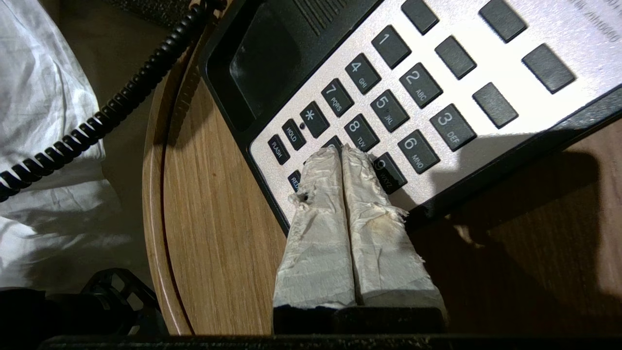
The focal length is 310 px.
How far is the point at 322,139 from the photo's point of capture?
0.474 feet

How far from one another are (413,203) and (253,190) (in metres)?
0.120

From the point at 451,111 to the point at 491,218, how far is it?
0.215ft

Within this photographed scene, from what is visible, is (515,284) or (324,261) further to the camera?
(515,284)

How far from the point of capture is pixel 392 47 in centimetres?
12.3

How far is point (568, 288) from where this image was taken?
0.134 m

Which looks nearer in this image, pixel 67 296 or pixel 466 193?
pixel 466 193

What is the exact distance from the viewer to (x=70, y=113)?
357 millimetres

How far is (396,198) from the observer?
12.6cm

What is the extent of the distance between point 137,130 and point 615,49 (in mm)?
505

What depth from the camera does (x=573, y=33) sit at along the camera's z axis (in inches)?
3.69

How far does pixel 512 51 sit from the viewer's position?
0.334 ft

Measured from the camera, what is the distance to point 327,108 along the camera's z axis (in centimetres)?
14.2

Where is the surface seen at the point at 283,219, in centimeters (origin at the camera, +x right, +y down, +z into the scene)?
(-1.3, 2.1, 16.4)

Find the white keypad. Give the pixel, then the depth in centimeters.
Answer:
(437, 82), 11.5 centimeters

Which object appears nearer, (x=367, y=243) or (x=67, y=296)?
(x=367, y=243)

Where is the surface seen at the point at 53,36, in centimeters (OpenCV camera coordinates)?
(-23.8, -13.3, 29.3)
